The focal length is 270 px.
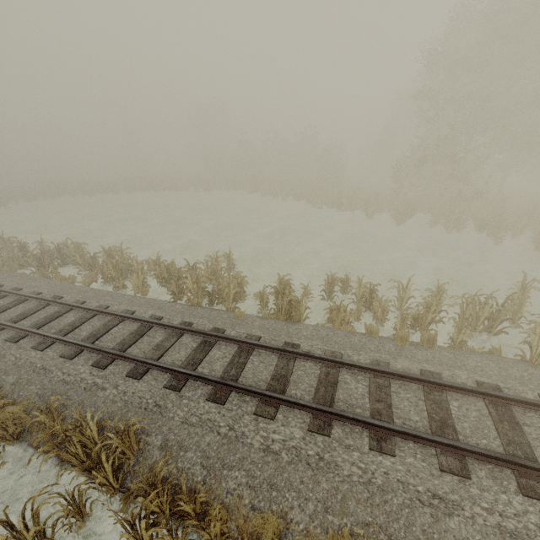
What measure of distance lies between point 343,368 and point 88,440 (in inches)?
238

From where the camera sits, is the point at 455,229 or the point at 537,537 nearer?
the point at 537,537

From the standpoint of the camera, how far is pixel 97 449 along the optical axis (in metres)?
5.04

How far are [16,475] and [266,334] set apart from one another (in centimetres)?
660

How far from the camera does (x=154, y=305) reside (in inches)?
412

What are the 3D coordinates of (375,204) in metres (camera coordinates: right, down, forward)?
(9.02, -5.62, 23.19)

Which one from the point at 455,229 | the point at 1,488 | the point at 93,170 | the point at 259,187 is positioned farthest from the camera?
the point at 93,170

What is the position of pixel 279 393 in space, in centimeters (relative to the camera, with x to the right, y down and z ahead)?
(23, 296, 646)

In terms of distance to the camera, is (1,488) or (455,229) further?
(455,229)

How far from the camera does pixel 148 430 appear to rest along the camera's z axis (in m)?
5.95

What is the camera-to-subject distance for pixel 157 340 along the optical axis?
8422 millimetres

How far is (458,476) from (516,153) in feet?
79.1

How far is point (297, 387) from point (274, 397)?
2.27ft

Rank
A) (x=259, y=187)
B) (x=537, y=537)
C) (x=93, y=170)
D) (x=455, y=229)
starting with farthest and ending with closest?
(x=93, y=170), (x=259, y=187), (x=455, y=229), (x=537, y=537)

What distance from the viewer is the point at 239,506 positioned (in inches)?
190

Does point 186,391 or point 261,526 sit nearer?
point 261,526

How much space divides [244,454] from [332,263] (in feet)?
38.6

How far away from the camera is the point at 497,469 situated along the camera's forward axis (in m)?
4.92

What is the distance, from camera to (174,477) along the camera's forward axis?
5250mm

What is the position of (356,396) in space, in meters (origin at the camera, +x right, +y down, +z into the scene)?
(2.05, 2.99, 6.41)

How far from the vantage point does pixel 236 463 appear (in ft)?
17.4

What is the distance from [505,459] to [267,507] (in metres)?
4.36
